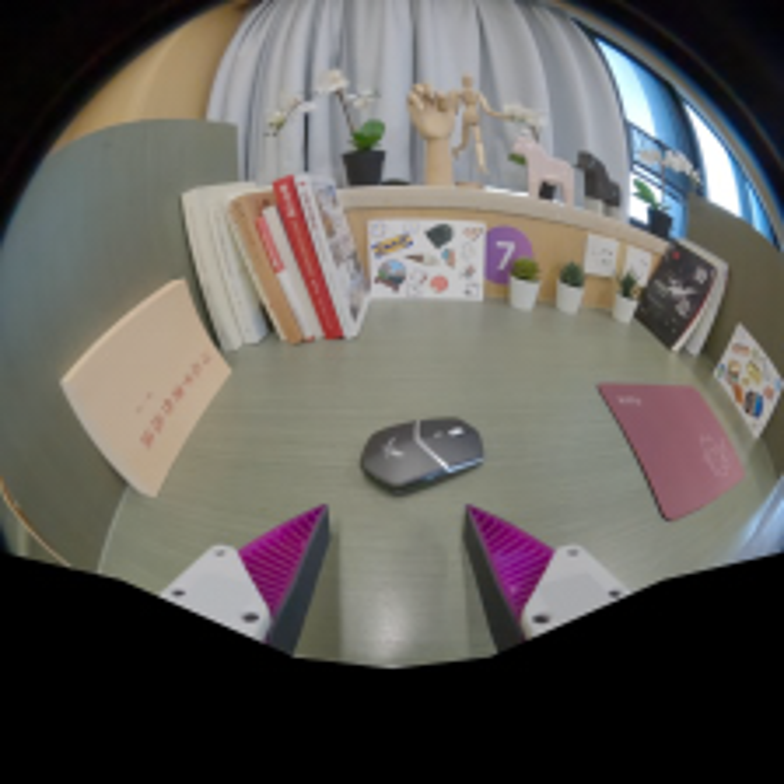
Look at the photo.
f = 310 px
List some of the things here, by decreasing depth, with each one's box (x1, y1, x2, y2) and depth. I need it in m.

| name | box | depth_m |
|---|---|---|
| white sticker sheet | [368, 220, 486, 301] | 0.517 |
| small potted plant | [511, 259, 539, 312] | 0.487 |
| small potted plant | [556, 262, 584, 315] | 0.487 |
| small potted plant | [612, 270, 640, 322] | 0.476 |
| pink animal figurine | [511, 133, 574, 206] | 0.455 |
| small potted plant | [315, 70, 385, 186] | 0.455 |
| white book | [294, 175, 371, 340] | 0.439 |
| white book | [206, 182, 270, 343] | 0.402 |
| white book | [262, 206, 322, 340] | 0.387 |
| red book | [273, 175, 343, 340] | 0.319 |
| white book | [182, 189, 245, 350] | 0.289 |
| black computer mouse | [360, 416, 483, 494] | 0.244 |

